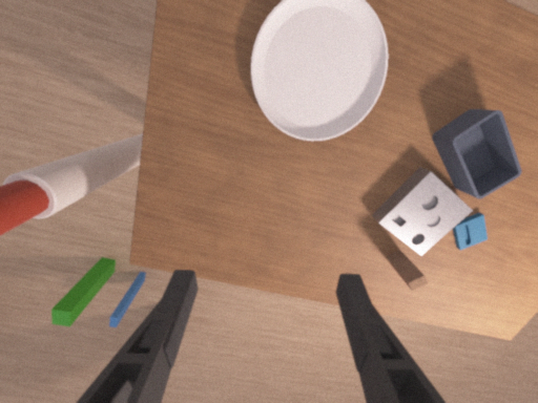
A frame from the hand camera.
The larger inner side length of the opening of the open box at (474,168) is 12.9 cm.
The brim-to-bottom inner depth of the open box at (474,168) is 4.8 cm.
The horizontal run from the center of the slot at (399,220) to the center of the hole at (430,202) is 6.5 cm.
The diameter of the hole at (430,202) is 3.1 cm.
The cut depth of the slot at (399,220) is 1.1 cm.
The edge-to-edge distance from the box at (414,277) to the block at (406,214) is 2.1 cm.
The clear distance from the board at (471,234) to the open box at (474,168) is 7.5 cm.
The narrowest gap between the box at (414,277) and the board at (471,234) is 11.6 cm.
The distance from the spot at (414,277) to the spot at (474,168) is 24.3 cm.
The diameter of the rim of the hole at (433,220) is 2.8 cm.
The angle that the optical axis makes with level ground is 67°.
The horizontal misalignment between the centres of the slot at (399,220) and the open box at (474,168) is 17.6 cm.
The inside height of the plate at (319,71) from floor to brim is 1.4 cm.
